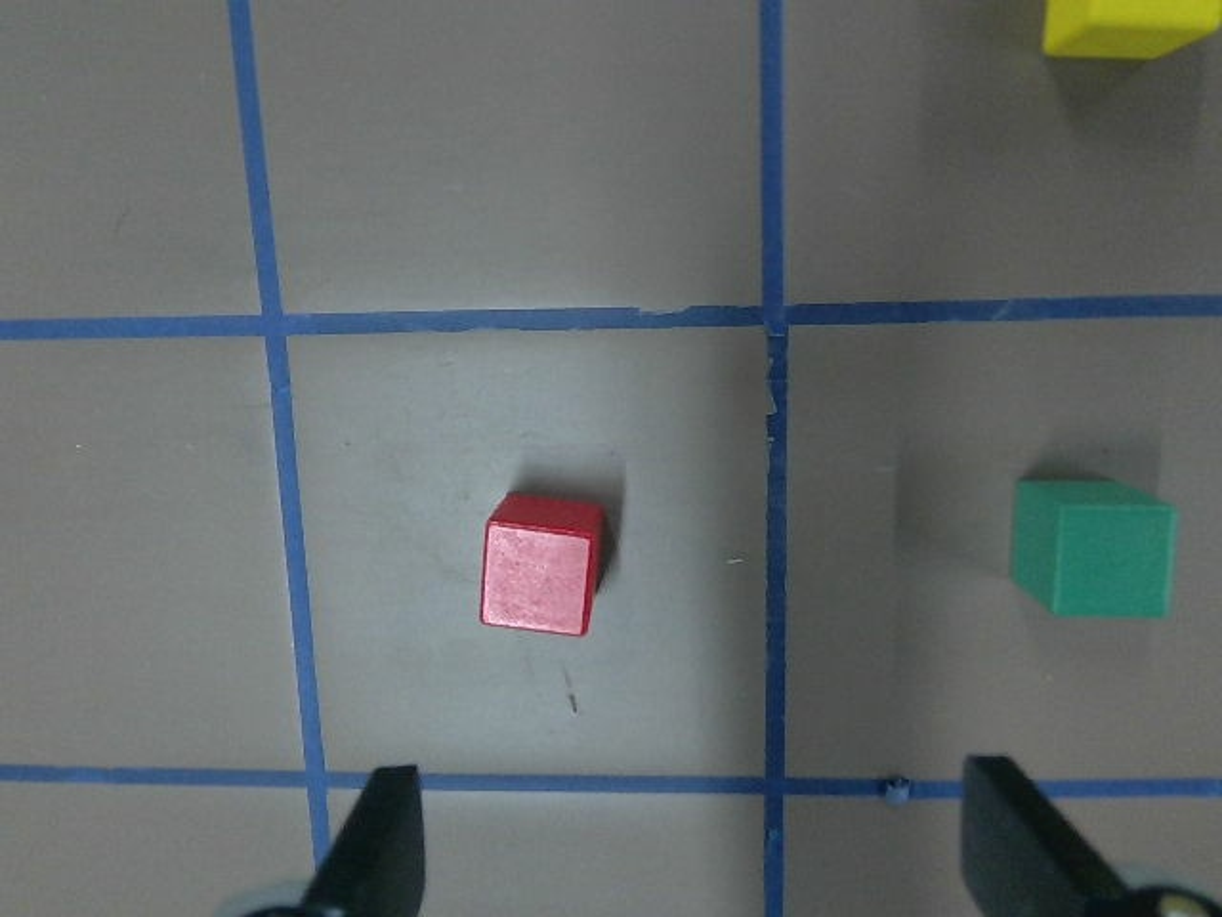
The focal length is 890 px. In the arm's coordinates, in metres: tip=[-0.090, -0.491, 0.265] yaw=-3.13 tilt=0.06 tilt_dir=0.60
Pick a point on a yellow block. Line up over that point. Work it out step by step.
Yellow block: pixel (1135, 33)
Spot straight below the gripper: (674, 497)
Error right in the picture: about 0.182 m
Error up in the picture: about 0.192 m
Picture right, in the arm's axes = (cos(yaw), sin(yaw)) = (cos(-3.13), sin(-3.13)) = (-1.000, -0.012)
Picture up, in the arm's axes = (-sin(yaw), cos(yaw)) = (0.012, -1.000)
Move = error right * picture right + error up * picture up = 0.182 * (-1.000, -0.012) + 0.192 * (0.012, -1.000) = (-0.180, -0.194) m
Target = tip + move = (-0.090, -0.491) + (-0.180, -0.194) = (-0.270, -0.685) m
Length of the move = sqrt((-0.180)^2 + (-0.194)^2) = 0.265 m
Lined up before the move (within 0.02 m)? 0.265 >= 0.02, so no
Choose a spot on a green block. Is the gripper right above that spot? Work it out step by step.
Green block: pixel (1093, 539)
Spot straight below the gripper: (674, 497)
Error right in the picture: about 0.177 m
Error up in the picture: about -0.011 m
Picture right, in the arm's axes = (cos(yaw), sin(yaw)) = (cos(-3.13), sin(-3.13)) = (-1.000, -0.012)
Picture up, in the arm's axes = (-sin(yaw), cos(yaw)) = (0.012, -1.000)
Move = error right * picture right + error up * picture up = 0.177 * (-1.000, -0.012) + (-0.011) * (0.012, -1.000) = (-0.177, 0.009) m
Target = tip + move = (-0.090, -0.491) + (-0.177, 0.009) = (-0.267, -0.482) m
Length of the move = sqrt((-0.177)^2 + 0.009^2) = 0.177 m
Lined up (within 0.02 m)? 0.177 >= 0.02, so no
